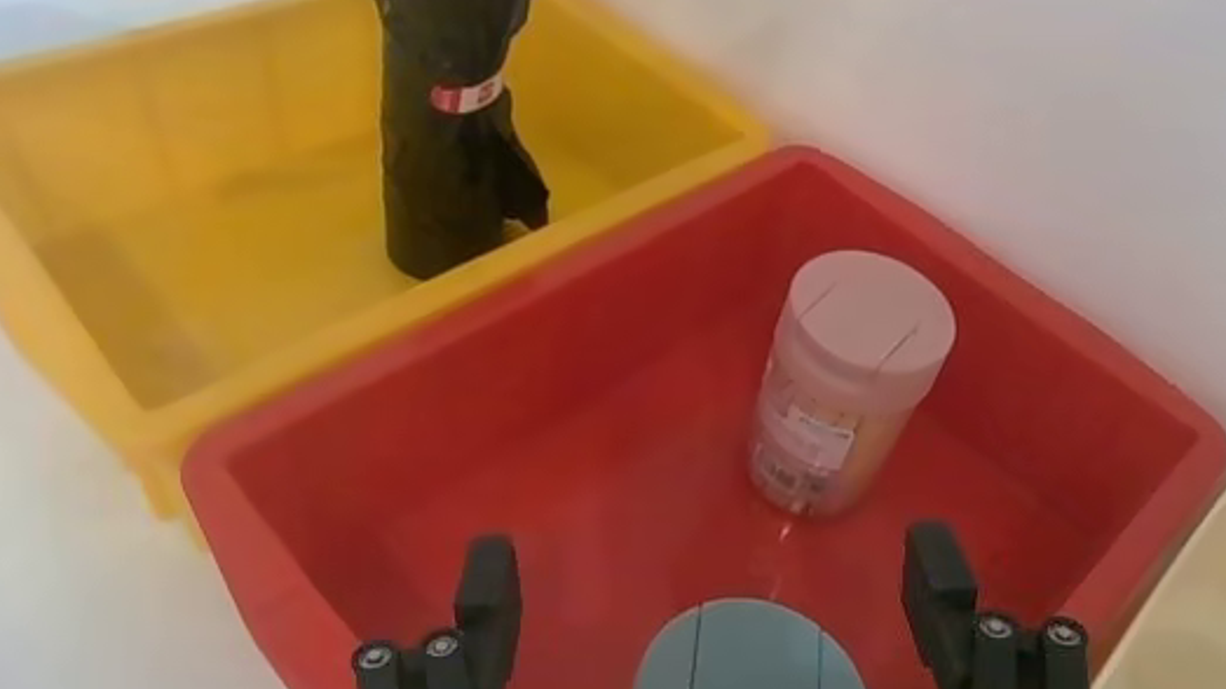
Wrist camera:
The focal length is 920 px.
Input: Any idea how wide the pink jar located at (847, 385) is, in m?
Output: 0.045m
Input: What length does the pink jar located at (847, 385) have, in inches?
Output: 3.4in
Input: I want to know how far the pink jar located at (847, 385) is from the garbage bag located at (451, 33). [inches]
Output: 6.2in
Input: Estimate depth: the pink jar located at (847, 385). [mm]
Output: 259mm
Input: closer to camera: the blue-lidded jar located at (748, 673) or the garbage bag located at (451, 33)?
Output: the blue-lidded jar
